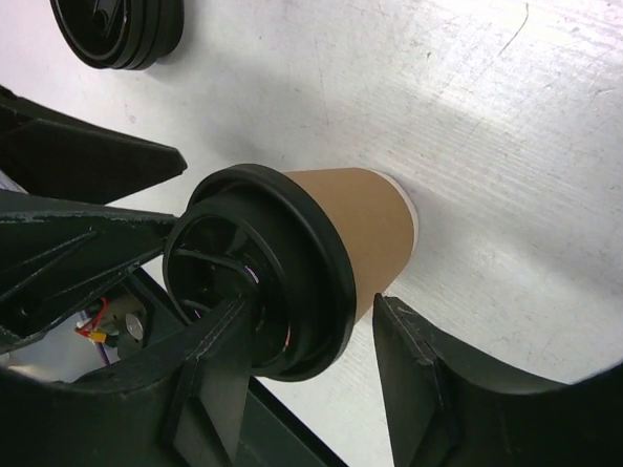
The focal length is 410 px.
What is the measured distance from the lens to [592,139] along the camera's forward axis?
0.160m

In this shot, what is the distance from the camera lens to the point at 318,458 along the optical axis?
1.041 ft

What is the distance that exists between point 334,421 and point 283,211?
212 mm

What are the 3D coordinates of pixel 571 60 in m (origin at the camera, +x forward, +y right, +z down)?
(0.158, 0.101, -0.067)

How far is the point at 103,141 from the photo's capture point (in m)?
0.197

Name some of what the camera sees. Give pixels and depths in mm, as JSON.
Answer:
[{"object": "lid", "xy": [299, 245], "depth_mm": 136}]

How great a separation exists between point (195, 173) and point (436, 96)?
0.191 meters

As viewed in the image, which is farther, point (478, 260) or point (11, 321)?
point (478, 260)

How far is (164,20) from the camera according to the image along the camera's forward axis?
0.256 meters

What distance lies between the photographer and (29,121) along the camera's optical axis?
18.3 centimetres

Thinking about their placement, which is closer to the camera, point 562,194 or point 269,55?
point 562,194

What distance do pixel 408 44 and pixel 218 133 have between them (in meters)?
0.146

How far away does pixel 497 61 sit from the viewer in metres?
0.173

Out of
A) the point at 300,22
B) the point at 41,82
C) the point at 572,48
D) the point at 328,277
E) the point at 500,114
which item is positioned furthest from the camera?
the point at 41,82

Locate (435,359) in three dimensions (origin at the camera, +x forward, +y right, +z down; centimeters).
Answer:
(8.3, 2.5, 2.5)

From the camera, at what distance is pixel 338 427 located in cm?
29.5

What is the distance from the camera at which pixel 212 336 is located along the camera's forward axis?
0.097 meters

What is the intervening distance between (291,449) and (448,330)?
19.2cm
